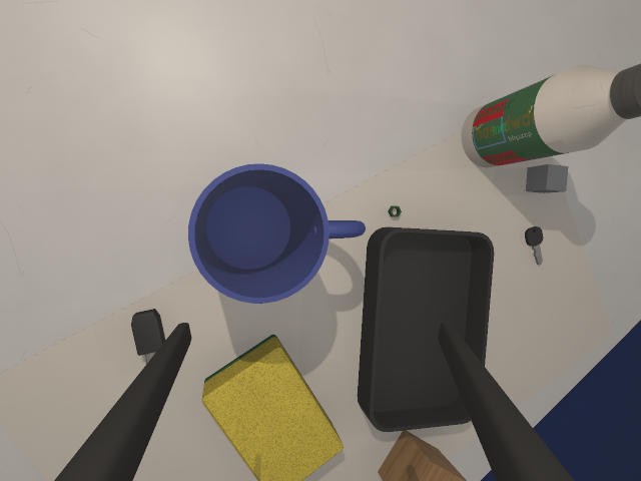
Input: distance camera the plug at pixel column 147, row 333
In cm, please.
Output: 25.7 cm from the camera.
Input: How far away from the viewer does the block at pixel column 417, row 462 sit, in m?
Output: It's about 0.298 m away.
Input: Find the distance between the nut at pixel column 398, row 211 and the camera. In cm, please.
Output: About 31.3 cm from the camera.
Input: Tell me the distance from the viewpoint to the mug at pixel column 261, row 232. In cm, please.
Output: That's 28.2 cm.
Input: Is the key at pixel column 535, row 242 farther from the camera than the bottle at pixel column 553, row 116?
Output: Yes.
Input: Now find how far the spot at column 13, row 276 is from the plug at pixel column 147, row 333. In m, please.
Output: About 0.098 m apart.
